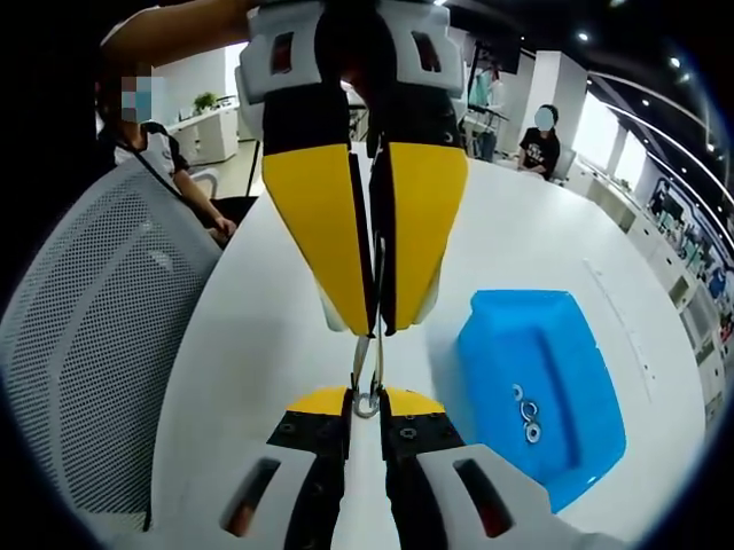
Q: Would the spot at <259, 379> be farther from the viewpoint than the spot at <274, 440>? Answer yes or no.
A: Yes
Q: Find the real distance, not the image one, between the spot at <195, 196> and the spot at <411, 410>. I need it in millimetres.
A: 885 millimetres
Q: the depth at the spot at <195, 196> (millimetres)?
A: 634 millimetres
Q: ok so the spot at <271, 356> and the spot at <547, 269>, which one is further away from the camera in this shot
A: The spot at <547, 269>
